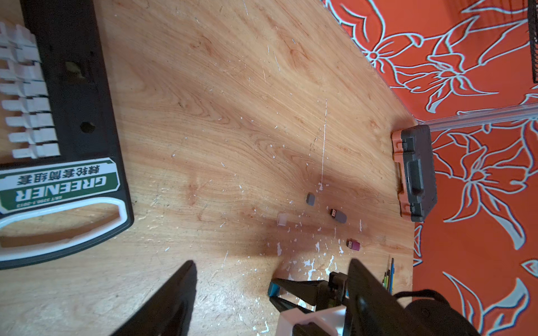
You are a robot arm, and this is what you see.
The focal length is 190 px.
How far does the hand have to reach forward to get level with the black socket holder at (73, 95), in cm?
~10.5 centimetres
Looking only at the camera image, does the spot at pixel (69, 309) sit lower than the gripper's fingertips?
Yes
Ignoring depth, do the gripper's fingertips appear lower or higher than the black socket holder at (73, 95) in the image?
Lower
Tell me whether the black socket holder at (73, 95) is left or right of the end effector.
Left
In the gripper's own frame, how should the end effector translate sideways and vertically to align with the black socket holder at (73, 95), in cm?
16.9 centimetres to the left; 6.3 centimetres up
